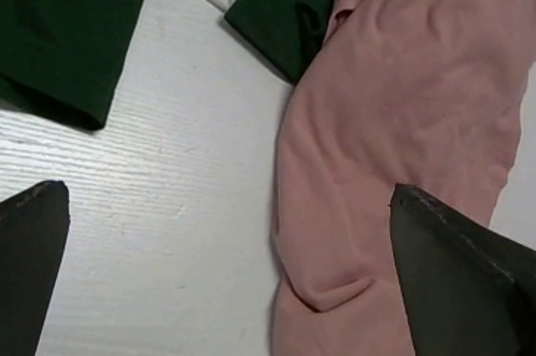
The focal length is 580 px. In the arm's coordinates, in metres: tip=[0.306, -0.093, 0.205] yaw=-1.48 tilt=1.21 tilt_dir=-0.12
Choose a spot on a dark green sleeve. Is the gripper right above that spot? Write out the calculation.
Dark green sleeve: at (281, 12)
Where the gripper would land: (59, 244)
Error right in the picture ≈ 0.128 m
Error up in the picture ≈ 0.161 m
Picture right, in the arm's axes = (cos(yaw), sin(yaw)) = (cos(-1.48), sin(-1.48)) = (0.091, -0.996)
Picture up, in the arm's axes = (-sin(yaw), cos(yaw)) = (0.996, 0.091)
Move = error right × picture right + error up × picture up = 0.128 × (0.091, -0.996) + 0.161 × (0.996, 0.091) = (0.172, -0.113) m
New position = tip + move = (0.306, -0.093) + (0.172, -0.113) = (0.478, -0.206) m
Distance to move = √(0.172² + (-0.113)²) = 0.206 m
Lined up (within 0.02 m)? 0.206 ≥ 0.02, so no
